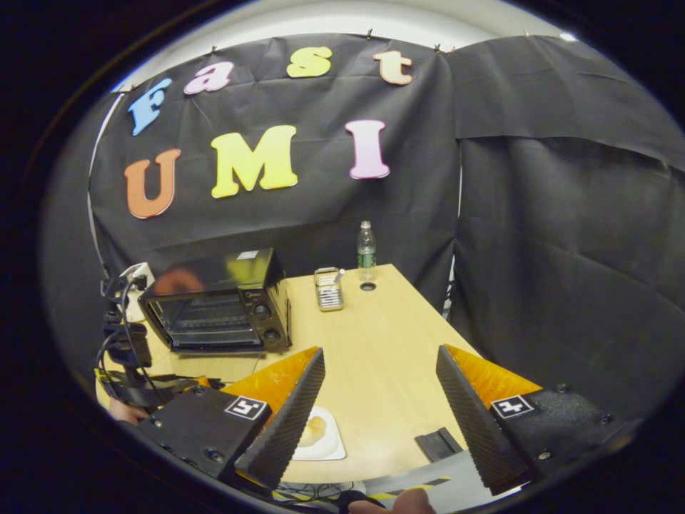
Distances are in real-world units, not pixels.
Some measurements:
The distance from the spot at pixel column 447, row 175 to the spot at pixel column 491, row 279 is 23.3 inches.
As for the spot at pixel column 491, row 279 and the spot at pixel column 503, row 180, the farther away is the spot at pixel column 491, row 279.
Measured from the camera, the closer of the spot at pixel column 417, row 422 and the spot at pixel column 418, row 180 is the spot at pixel column 417, row 422.
The range from the camera to the spot at pixel column 447, row 175 is 37.5 inches.
The spot at pixel column 450, row 335 appears at a camera distance of 17.8 inches.
The distance of the spot at pixel column 545, row 133 from the spot at pixel column 503, row 180 is about 12.3 inches.
